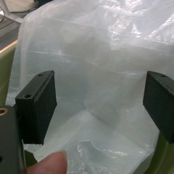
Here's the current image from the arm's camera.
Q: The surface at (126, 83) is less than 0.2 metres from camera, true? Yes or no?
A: Yes
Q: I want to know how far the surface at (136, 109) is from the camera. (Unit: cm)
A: It's about 13.6 centimetres away.
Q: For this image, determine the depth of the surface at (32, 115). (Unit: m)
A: The surface at (32, 115) sits about 0.079 metres away.
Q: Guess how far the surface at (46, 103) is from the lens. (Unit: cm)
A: Estimated at 9.6 centimetres.
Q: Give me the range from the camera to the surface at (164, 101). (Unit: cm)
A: It's about 8.5 centimetres away.
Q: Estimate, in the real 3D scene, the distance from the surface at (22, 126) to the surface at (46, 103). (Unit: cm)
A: My estimate is 2.1 centimetres.
